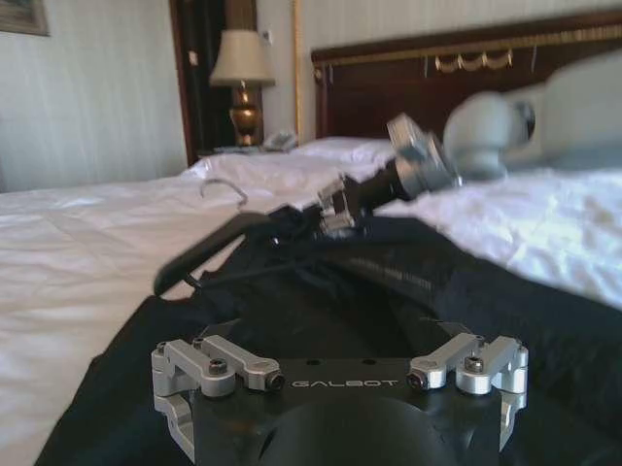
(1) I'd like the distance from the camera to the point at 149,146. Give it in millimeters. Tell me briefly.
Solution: The point at 149,146 sits 3514 millimeters from the camera.
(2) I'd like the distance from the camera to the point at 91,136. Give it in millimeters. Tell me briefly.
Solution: The point at 91,136 sits 3150 millimeters from the camera.
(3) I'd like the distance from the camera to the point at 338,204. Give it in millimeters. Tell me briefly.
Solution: The point at 338,204 sits 541 millimeters from the camera.
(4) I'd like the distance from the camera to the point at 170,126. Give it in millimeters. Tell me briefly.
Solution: The point at 170,126 sits 3620 millimeters from the camera.
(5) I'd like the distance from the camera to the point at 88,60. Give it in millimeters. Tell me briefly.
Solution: The point at 88,60 sits 3018 millimeters from the camera.
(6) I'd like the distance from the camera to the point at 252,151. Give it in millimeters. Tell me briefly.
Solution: The point at 252,151 sits 2460 millimeters from the camera.
